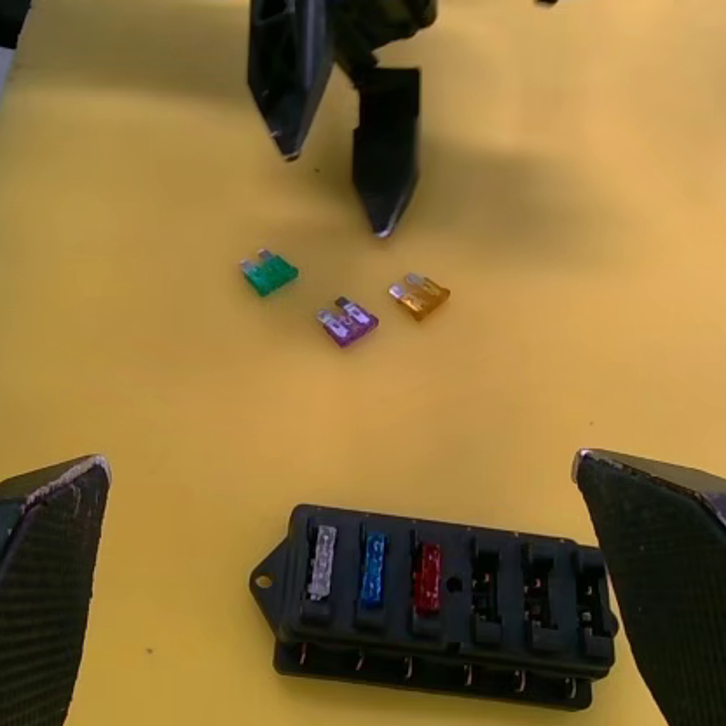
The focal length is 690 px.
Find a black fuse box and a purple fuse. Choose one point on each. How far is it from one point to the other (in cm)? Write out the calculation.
Black fuse box: at (384, 601), depth ≈ 18.8 cm
Purple fuse: at (346, 327), depth ≈ 25.9 cm
Difference in the image plane ≈ 8.4 cm
Depth difference = 25.9 - 18.8 = 7.1 cm
Distance = √(difference in the image plane² + depth difference²) = √(8.4² + 7.1²) = 11.0 cm
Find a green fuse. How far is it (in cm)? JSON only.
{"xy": [273, 271], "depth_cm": 26.9}
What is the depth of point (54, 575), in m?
0.079
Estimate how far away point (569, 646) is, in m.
0.184
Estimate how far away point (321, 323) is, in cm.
26.0
